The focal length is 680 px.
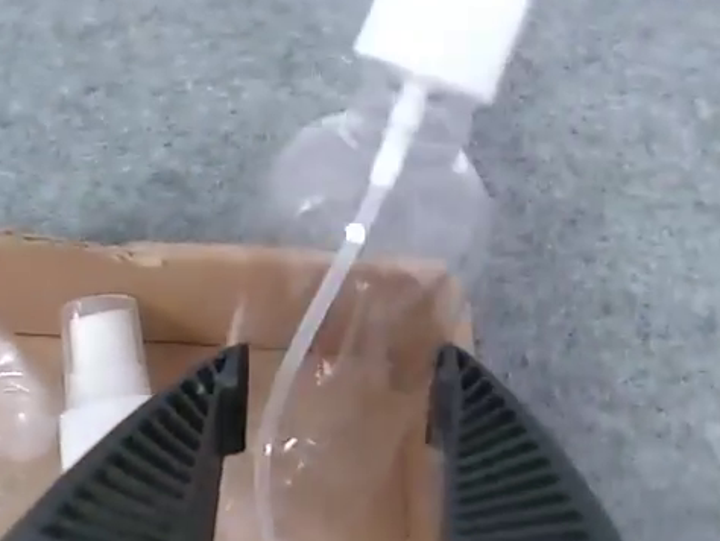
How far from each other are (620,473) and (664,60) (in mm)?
176

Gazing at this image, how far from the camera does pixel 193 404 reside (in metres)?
0.12

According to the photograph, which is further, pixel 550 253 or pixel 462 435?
pixel 550 253

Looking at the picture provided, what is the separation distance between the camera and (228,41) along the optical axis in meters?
0.31

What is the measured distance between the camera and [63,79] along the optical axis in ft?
0.97

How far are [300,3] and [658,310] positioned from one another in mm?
206

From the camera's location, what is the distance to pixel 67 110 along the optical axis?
0.29 m

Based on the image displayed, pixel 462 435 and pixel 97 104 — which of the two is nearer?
pixel 462 435

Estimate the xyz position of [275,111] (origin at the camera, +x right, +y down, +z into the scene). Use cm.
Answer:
(-3.6, -6.8, 29.1)

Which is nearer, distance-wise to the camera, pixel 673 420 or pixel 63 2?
pixel 673 420

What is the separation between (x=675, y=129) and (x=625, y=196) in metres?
0.04

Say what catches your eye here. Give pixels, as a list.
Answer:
- box (170,272)
- capped bottle (372,187)

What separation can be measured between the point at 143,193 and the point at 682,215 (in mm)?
206

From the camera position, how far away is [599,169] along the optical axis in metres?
0.27

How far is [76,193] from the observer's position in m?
0.27

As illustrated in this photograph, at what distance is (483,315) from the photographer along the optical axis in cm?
24.0

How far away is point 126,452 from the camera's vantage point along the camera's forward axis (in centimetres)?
10.0

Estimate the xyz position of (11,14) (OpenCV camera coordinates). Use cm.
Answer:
(-16.1, -11.8, 30.9)
